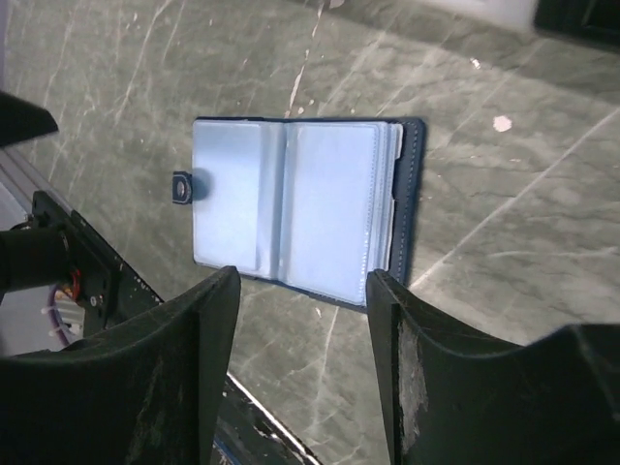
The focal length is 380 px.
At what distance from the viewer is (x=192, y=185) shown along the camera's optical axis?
0.245 m

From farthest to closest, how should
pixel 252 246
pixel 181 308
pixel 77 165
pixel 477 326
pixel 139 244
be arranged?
1. pixel 77 165
2. pixel 139 244
3. pixel 252 246
4. pixel 477 326
5. pixel 181 308

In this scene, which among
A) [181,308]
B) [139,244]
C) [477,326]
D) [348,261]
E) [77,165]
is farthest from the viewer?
[77,165]

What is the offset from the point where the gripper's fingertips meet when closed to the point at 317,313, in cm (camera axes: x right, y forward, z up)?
(0.3, 8.3, -3.4)

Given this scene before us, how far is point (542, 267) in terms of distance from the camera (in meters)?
0.159

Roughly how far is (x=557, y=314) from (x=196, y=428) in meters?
0.145

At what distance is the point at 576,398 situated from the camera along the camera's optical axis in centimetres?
3.6

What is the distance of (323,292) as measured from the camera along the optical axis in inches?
8.47

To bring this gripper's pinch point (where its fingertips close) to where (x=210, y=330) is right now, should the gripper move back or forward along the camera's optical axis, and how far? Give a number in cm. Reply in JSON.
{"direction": "back", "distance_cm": 3.8}

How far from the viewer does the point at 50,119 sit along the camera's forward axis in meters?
0.222

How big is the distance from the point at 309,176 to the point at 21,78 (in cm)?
47.9

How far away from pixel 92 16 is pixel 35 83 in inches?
6.28

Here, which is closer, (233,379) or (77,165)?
(233,379)

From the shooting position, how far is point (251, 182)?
235 mm

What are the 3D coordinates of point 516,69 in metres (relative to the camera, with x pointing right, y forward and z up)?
(0.084, 0.158, 0.067)

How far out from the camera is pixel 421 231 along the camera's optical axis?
0.189 m

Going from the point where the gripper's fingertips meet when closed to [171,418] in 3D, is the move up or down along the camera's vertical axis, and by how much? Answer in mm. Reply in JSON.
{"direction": "down", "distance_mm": 24}

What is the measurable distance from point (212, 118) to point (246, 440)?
235 millimetres

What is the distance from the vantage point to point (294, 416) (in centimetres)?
25.1

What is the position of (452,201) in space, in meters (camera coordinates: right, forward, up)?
(0.064, 0.179, 0.014)

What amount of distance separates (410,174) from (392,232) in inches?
1.17

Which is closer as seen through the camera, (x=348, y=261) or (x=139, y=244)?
(x=348, y=261)

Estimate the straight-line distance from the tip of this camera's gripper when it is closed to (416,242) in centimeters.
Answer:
6.8

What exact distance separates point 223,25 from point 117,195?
0.640ft

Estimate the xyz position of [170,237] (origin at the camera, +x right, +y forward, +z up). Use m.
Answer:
(-0.122, 0.316, -0.007)

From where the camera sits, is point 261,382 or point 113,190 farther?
point 113,190

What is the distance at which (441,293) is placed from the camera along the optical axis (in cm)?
18.6
